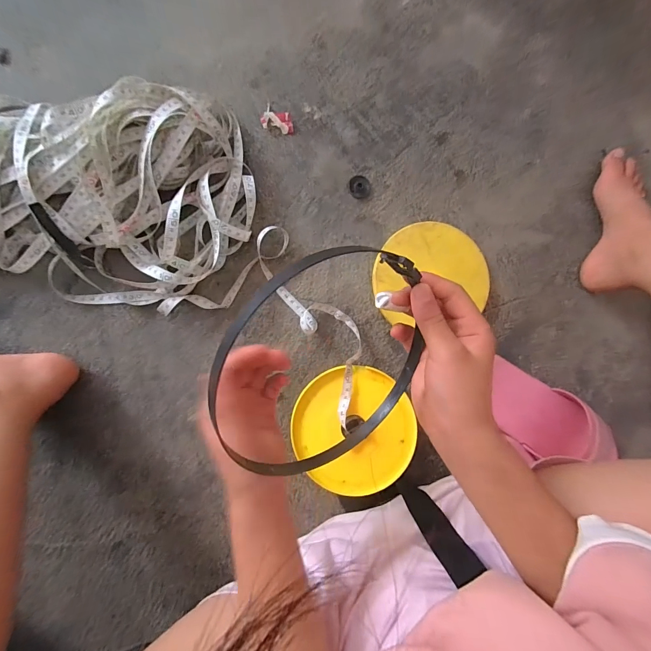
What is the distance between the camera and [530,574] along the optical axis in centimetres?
21.2

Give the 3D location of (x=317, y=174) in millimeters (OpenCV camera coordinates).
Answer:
(-11, -192, 420)

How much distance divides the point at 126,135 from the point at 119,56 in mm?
145

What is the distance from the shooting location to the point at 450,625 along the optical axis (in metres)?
0.21

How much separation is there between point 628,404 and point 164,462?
1.991ft

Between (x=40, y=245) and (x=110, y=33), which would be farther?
(x=110, y=33)

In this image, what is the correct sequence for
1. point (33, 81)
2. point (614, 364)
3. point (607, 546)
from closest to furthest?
point (607, 546) → point (33, 81) → point (614, 364)

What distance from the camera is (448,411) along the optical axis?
20.1 centimetres

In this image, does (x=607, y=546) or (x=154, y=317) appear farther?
(x=154, y=317)

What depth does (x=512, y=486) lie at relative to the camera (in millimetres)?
206

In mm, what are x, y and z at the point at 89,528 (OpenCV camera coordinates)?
(-277, 237, 387)

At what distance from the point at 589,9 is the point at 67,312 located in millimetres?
800

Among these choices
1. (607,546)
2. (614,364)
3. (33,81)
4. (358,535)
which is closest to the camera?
(607,546)

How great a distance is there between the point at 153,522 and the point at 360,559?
0.25 m

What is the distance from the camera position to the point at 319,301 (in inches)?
16.38

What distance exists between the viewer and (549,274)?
44.0cm

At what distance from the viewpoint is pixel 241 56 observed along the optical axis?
1.364ft

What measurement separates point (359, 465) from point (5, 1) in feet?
2.29

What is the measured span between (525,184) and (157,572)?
26.81 inches

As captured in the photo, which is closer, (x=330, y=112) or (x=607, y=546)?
(x=607, y=546)

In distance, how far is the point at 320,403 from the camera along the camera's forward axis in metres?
0.40

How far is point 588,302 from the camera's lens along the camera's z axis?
443mm

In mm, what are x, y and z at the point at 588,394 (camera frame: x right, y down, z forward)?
(348, 91, 436)
